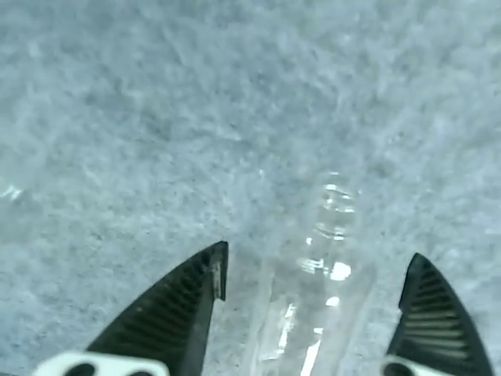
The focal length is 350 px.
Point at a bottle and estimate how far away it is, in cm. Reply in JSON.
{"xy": [315, 283], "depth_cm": 14.7}
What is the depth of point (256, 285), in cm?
15.4
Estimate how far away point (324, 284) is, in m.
0.149
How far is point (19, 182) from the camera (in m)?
0.141
